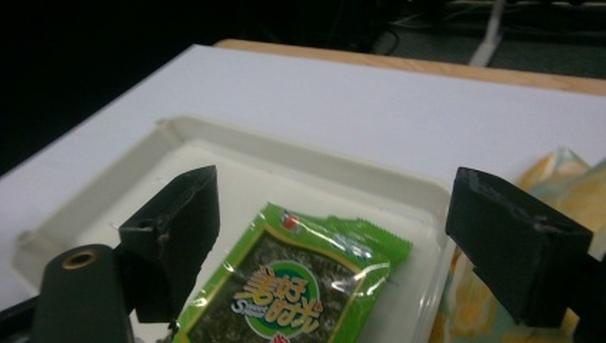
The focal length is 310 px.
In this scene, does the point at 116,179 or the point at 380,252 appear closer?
the point at 380,252

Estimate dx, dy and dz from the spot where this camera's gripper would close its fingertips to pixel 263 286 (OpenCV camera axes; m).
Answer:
(-0.035, 0.071, 0.097)

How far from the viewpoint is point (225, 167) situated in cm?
32.9

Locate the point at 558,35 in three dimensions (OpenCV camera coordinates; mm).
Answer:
(1167, -622, 1409)

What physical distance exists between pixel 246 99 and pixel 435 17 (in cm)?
169.5

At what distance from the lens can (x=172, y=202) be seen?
0.073 m

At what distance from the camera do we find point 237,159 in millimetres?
333

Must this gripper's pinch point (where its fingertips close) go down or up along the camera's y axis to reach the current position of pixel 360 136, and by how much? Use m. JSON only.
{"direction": "up", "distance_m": 0.043}

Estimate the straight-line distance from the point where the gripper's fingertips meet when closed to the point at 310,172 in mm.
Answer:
177

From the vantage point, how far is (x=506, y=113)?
1.013 ft

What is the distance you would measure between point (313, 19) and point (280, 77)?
116.6 cm

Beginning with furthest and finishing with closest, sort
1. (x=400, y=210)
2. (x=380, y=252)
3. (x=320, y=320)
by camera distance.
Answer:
(x=400, y=210) > (x=380, y=252) > (x=320, y=320)

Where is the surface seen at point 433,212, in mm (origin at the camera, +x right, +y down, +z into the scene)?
(101, 32, 239)

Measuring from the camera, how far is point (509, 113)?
308 mm

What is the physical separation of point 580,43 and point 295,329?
1819 mm

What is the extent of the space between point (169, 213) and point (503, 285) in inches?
3.14

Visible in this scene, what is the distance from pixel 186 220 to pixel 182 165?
0.293 m

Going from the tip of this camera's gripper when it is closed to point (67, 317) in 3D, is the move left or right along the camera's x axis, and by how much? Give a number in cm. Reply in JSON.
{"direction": "left", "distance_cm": 4.5}

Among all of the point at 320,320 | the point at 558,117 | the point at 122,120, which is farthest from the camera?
the point at 122,120

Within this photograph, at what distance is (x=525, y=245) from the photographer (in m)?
0.067

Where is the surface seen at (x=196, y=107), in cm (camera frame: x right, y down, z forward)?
(-14.5, -8.7, 42.6)

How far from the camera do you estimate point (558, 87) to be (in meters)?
0.346

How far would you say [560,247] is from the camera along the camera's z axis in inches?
2.44

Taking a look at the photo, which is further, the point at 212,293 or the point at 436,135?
the point at 436,135

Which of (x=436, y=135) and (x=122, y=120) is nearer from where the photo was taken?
(x=436, y=135)

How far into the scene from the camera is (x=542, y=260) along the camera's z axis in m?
0.064

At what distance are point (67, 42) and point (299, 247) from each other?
2.979ft
